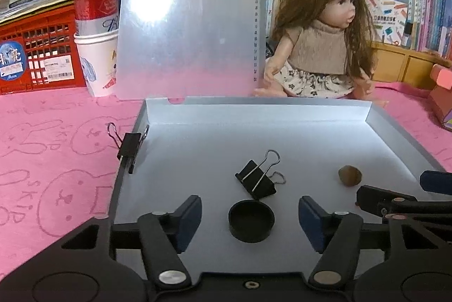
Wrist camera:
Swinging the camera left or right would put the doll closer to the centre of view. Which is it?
right
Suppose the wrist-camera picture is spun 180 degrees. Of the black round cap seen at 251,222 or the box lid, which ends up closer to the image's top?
the black round cap
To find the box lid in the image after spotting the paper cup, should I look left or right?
right
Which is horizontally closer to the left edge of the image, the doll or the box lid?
the box lid
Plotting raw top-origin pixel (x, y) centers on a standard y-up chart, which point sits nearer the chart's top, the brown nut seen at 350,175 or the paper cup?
the brown nut
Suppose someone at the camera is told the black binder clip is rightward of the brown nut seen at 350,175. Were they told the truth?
no
